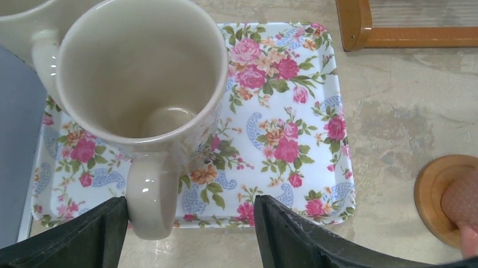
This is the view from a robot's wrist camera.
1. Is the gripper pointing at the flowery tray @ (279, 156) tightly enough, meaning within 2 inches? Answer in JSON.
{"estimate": false}
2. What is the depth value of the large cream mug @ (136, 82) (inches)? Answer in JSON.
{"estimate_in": 8.2}
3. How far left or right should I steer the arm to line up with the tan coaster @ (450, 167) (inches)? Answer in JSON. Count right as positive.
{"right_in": 9.4}
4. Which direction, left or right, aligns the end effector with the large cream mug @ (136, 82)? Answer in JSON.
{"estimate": "left"}
